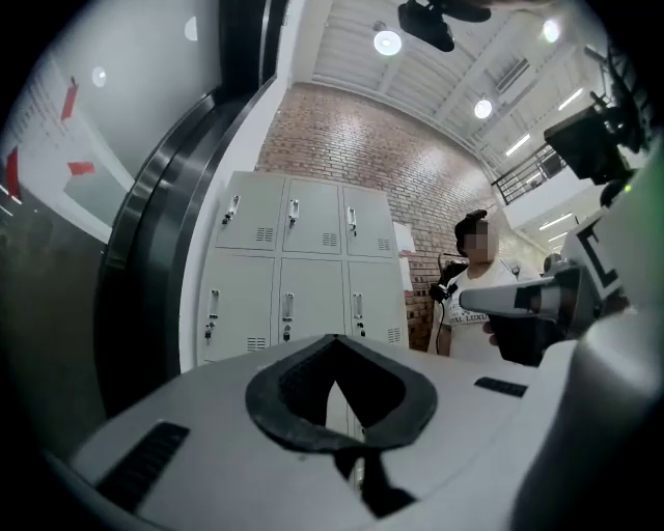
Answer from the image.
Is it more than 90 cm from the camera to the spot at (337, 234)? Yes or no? No.
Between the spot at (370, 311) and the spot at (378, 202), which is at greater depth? The spot at (378, 202).
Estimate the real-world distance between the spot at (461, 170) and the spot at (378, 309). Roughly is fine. 364 cm.
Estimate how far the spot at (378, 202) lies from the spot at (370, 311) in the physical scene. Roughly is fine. 60 cm.
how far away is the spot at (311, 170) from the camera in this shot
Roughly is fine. 128 cm.
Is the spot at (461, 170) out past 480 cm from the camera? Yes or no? No.
